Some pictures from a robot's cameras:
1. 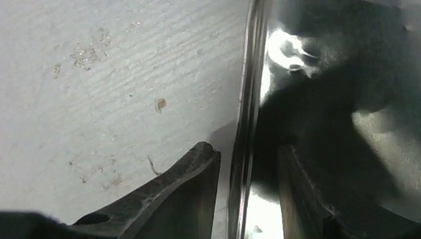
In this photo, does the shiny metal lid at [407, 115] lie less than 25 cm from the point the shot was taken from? Yes.
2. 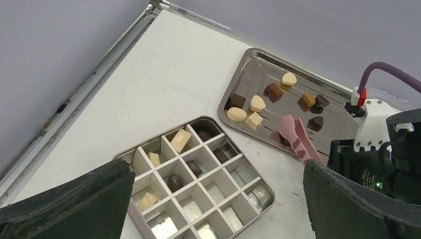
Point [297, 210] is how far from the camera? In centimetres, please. Maybe 47.6 cm.
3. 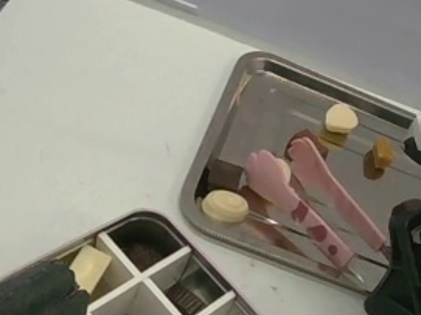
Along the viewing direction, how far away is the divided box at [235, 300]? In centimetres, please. About 45.6 cm.
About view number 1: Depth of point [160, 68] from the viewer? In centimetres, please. Roughly 15.4 cm from the viewpoint.
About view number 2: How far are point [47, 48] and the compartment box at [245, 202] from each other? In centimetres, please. Roughly 37.3 cm in a straight line.
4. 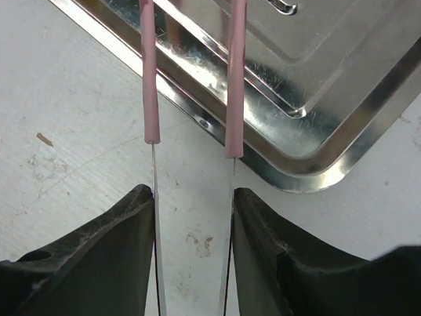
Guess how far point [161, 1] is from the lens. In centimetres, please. Close to 20.4 cm.
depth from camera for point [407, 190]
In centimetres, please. Around 22.7 cm.
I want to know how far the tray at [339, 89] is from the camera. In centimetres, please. About 21.6 cm.
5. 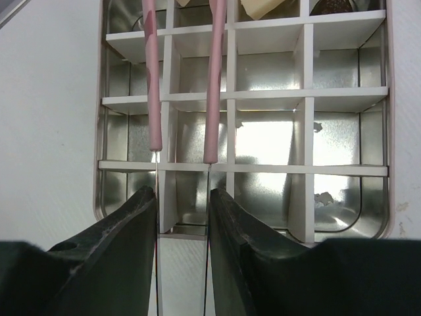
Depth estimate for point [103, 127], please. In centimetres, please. 19.7 cm or so.
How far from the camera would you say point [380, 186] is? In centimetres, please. I'd say 17.5 cm.
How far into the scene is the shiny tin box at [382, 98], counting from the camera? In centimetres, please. About 17.3 cm from the camera.
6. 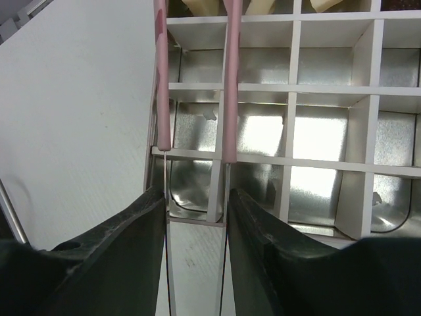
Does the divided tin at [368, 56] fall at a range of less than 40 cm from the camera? Yes.
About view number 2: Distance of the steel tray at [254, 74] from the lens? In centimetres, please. The camera is 65.9 cm from the steel tray at [254, 74].
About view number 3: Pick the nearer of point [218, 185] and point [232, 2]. Should be point [218, 185].
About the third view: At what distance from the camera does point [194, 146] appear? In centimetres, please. Approximately 62.0 cm.
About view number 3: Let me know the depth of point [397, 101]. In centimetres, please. Around 76.7 cm.
